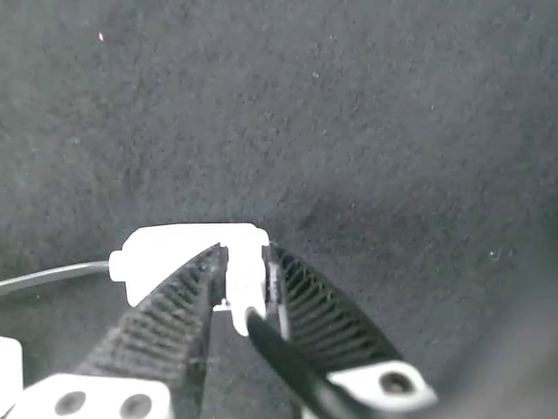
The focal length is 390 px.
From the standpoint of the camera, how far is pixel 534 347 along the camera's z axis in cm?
16.9

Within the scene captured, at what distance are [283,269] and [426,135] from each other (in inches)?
3.01

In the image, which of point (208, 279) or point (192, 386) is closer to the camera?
point (192, 386)

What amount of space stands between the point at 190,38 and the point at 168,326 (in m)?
0.100

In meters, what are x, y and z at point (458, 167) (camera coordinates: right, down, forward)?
(0.071, -0.014, 0.152)

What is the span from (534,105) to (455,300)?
82mm

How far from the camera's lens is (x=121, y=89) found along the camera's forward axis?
14.7 cm

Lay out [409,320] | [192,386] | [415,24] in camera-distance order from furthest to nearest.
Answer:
[409,320], [415,24], [192,386]

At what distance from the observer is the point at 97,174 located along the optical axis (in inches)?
6.09

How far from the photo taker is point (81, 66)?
145 millimetres

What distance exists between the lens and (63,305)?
168mm

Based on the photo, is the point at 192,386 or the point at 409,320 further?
the point at 409,320

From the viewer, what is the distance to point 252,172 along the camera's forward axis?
0.154 metres

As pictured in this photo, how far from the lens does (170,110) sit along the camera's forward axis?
149mm

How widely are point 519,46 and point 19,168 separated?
19.2 cm

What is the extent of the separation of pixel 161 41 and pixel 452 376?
0.593 feet

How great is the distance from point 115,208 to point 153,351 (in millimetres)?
85

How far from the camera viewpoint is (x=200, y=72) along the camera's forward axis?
0.477 ft

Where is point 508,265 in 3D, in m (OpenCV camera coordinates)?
(0.095, 0.025, 0.161)

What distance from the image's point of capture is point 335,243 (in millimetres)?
160

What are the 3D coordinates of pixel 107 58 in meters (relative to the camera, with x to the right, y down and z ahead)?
(-0.060, -0.053, 0.145)

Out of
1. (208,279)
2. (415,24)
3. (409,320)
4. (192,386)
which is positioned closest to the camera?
(192,386)
